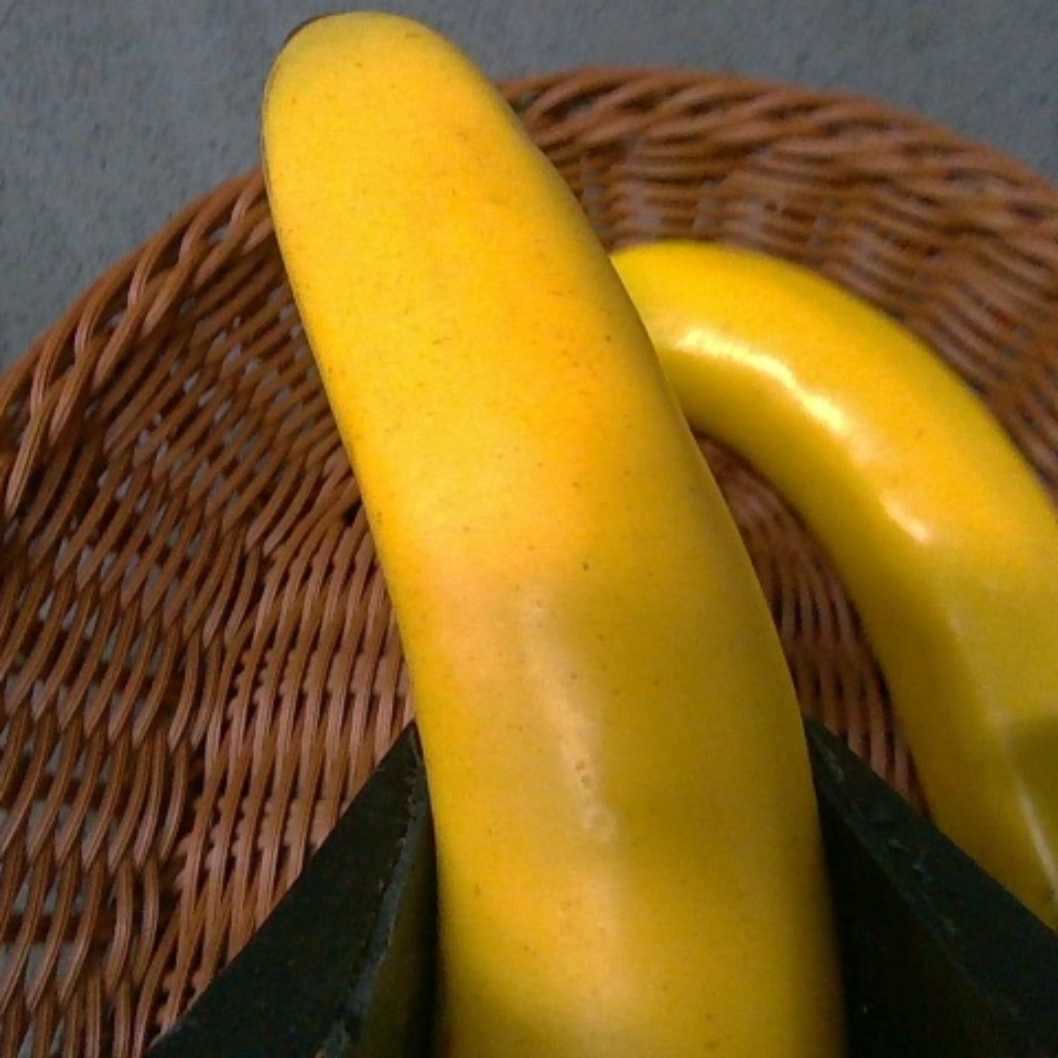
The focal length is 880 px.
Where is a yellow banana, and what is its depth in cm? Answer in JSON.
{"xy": [633, 882], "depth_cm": 7.0}
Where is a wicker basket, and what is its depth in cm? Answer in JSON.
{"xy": [115, 688], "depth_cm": 17.1}
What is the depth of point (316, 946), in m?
0.064
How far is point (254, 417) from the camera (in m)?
0.194
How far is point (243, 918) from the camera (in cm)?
16.9
